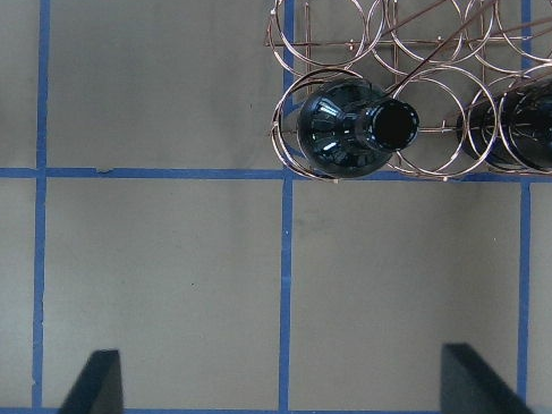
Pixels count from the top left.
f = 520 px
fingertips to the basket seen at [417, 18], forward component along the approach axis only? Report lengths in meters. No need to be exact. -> Looks like 0.38 m.
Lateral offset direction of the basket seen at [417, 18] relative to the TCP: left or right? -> Easy: right.
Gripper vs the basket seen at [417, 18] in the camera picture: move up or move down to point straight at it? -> Up, in the image.
